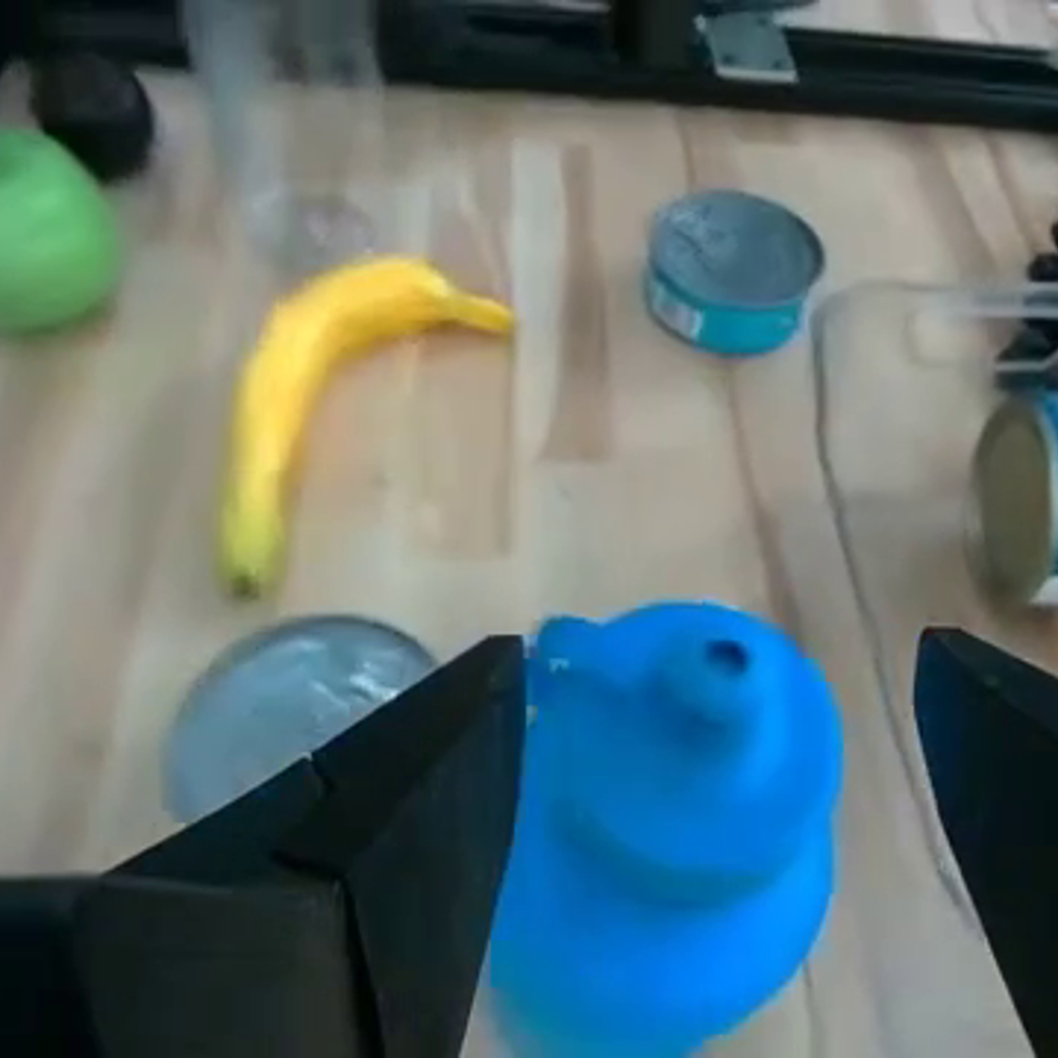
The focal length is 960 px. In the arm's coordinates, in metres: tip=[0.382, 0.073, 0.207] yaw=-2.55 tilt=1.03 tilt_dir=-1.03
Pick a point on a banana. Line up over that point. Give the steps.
Banana: pixel (377, 298)
Where the gripper would land: (707, 803)
Error right in the picture ≈ -0.116 m
Error up in the picture ≈ 0.277 m
Picture right, in the arm's axes = (cos(yaw), sin(yaw)) = (cos(-2.55), sin(-2.55)) = (-0.830, -0.558)
Picture up, in the arm's axes = (-sin(yaw), cos(yaw)) = (0.558, -0.830)
Move = error right × picture right + error up × picture up = -0.116 × (-0.830, -0.558) + 0.277 × (0.558, -0.830) = (0.251, -0.165) m
Target = tip + move = (0.382, 0.073) + (0.251, -0.165) = (0.633, -0.092) m
Length of the move = √(0.251² + (-0.165)²) = 0.300 m
Lined up before the move (within 0.02 m)? 0.300 ≥ 0.02, so no
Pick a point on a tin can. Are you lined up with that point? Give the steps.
Tin can: pixel (736, 254)
Where the gripper would land: (707, 803)
Error right in the picture ≈ 0.042 m
Error up in the picture ≈ 0.327 m
Picture right, in the arm's axes = (cos(yaw), sin(yaw)) = (cos(-2.55), sin(-2.55)) = (-0.830, -0.558)
Picture up, in the arm's axes = (-sin(yaw), cos(yaw)) = (0.558, -0.830)
Move = error right × picture right + error up × picture up = 0.042 × (-0.830, -0.558) + 0.327 × (0.558, -0.830) = (0.148, -0.295) m
Target = tip + move = (0.382, 0.073) + (0.148, -0.295) = (0.530, -0.222) m
Length of the move = √(0.148² + (-0.295)²) = 0.330 m
Lined up (within 0.02 m)? 0.330 ≥ 0.02, so no
